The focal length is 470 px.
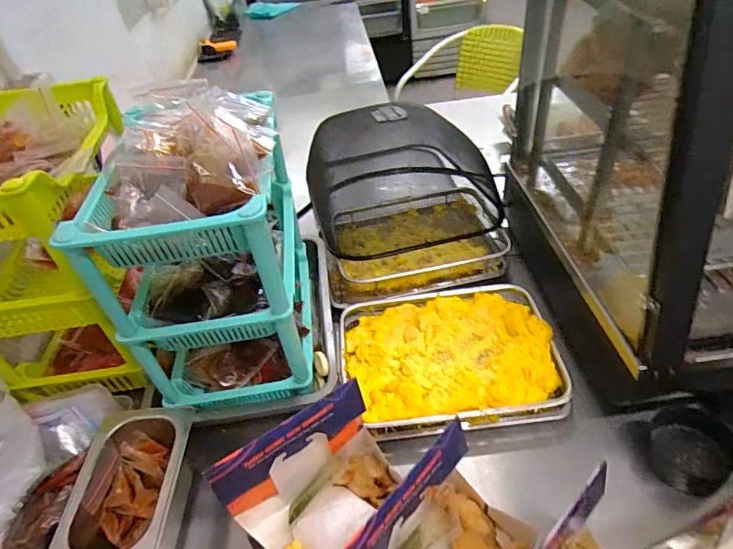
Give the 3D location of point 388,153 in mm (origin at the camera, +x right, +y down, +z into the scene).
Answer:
(50, -277, 1080)

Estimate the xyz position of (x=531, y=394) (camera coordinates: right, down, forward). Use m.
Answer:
(0.214, 0.156, 0.612)

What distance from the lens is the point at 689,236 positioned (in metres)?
0.455

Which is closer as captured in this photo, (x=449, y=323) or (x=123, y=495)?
(x=123, y=495)

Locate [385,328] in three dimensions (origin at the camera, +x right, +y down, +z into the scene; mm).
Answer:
(30, 83, 717)

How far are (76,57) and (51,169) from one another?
64.7 centimetres

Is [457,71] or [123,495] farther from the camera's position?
[457,71]

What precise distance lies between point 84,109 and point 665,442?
2.810 ft

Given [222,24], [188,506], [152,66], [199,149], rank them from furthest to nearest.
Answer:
[222,24]
[152,66]
[188,506]
[199,149]

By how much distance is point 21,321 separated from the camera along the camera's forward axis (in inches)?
24.30

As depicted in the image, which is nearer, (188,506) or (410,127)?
(188,506)

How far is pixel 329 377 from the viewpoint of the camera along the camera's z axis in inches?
24.96

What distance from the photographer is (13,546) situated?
50.3cm

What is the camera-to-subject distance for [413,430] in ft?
1.995

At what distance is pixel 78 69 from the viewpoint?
40.73 inches

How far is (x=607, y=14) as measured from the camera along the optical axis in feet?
1.848

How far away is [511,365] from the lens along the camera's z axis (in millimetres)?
641

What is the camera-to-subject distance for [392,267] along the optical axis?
848 millimetres

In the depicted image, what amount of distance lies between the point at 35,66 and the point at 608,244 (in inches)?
40.93

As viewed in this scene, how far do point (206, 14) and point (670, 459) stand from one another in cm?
242.0

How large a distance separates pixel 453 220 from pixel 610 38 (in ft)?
1.404

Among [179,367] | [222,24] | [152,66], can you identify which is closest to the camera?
[179,367]

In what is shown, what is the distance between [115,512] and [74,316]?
26.4 centimetres
